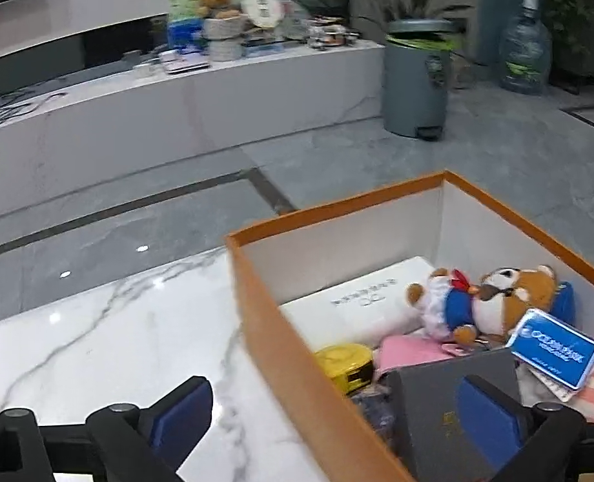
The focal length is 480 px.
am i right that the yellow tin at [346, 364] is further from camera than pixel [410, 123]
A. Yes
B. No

B

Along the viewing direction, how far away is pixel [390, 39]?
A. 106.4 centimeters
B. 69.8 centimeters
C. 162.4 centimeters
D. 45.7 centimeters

C

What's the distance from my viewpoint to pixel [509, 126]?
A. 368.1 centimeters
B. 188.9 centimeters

B

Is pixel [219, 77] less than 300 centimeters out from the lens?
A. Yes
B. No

A

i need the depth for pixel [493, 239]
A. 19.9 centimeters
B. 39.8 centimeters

B

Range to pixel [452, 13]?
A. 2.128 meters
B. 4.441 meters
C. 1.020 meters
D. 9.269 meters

A

